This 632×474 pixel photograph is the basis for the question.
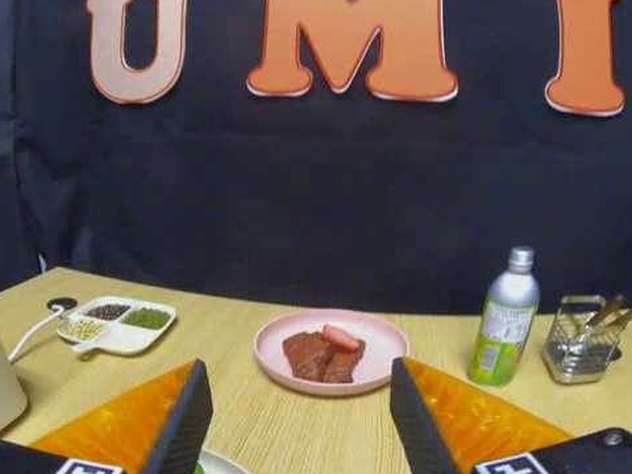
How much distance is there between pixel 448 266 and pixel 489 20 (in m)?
0.49

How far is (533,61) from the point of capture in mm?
601

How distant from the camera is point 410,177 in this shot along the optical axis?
0.71m

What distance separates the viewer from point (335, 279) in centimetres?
79.1

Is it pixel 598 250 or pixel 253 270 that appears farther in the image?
pixel 253 270

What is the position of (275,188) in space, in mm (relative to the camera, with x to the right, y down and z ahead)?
(-72, -99, 773)

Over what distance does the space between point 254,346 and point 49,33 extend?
1.00 metres

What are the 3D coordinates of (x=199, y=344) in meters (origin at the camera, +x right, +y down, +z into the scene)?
(-0.157, 0.172, 0.563)

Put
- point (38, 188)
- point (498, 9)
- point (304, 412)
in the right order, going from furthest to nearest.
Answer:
1. point (38, 188)
2. point (498, 9)
3. point (304, 412)

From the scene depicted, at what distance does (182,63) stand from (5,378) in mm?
706

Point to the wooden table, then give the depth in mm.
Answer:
(316, 464), 350 mm

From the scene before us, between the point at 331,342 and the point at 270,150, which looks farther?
the point at 270,150

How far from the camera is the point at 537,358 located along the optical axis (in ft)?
1.63

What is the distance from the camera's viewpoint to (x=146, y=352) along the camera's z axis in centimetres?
53.0

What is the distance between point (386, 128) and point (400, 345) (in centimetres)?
40.1

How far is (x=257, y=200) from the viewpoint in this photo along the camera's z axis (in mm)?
791

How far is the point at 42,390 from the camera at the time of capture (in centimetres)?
40.8

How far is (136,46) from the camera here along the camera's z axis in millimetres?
774
